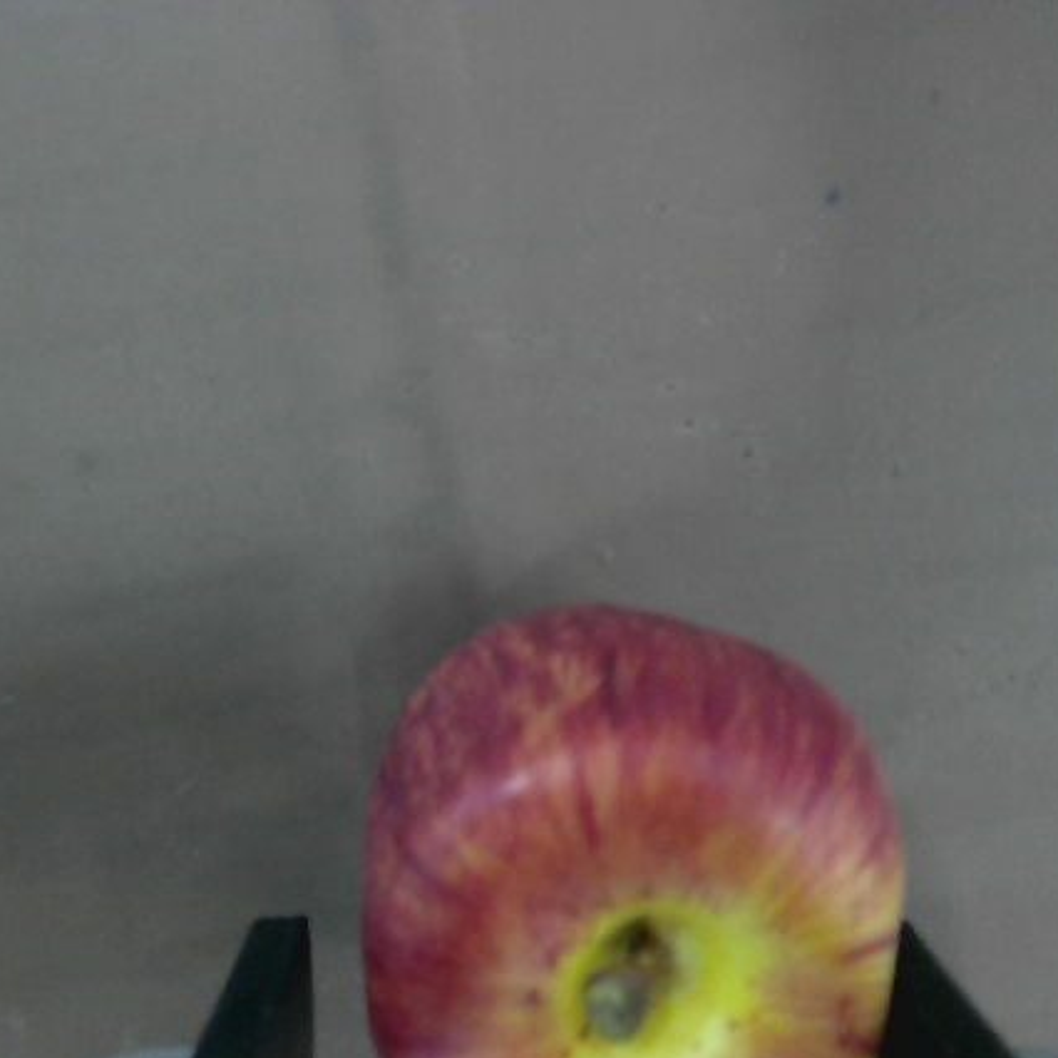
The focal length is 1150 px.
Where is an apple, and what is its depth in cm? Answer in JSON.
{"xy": [637, 858], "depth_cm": 11.2}
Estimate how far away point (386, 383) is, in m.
0.163
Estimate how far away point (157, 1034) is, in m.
0.180
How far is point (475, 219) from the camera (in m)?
0.159
